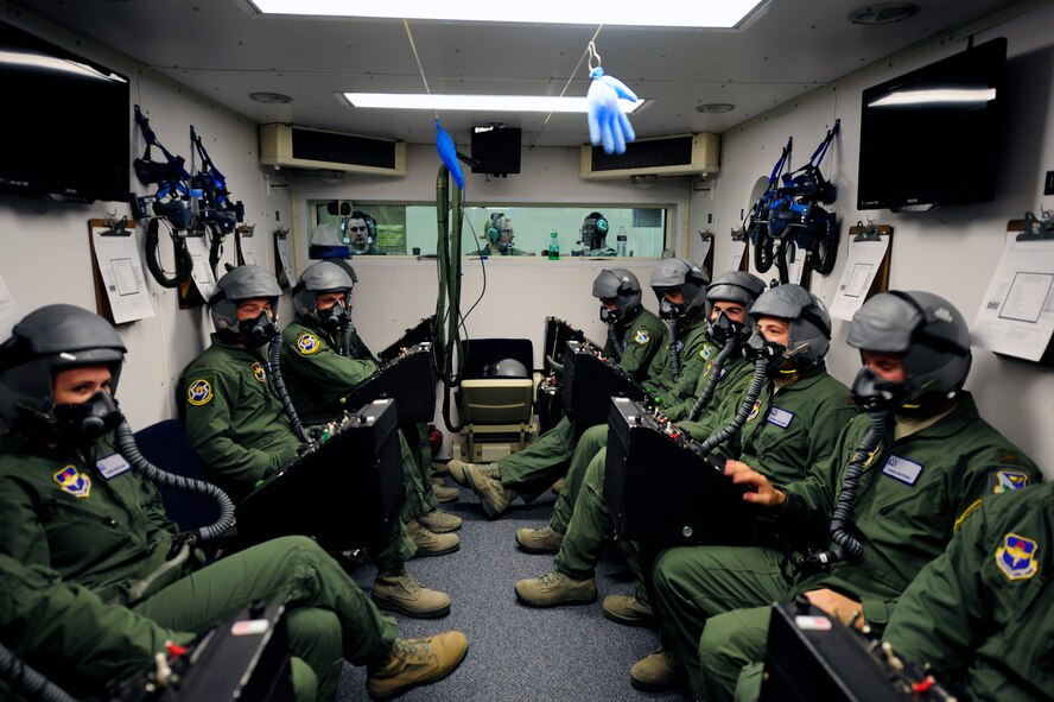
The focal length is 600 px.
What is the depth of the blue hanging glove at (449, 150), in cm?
284.8
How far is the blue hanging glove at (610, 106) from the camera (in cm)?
153.3
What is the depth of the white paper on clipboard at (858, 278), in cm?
265.8
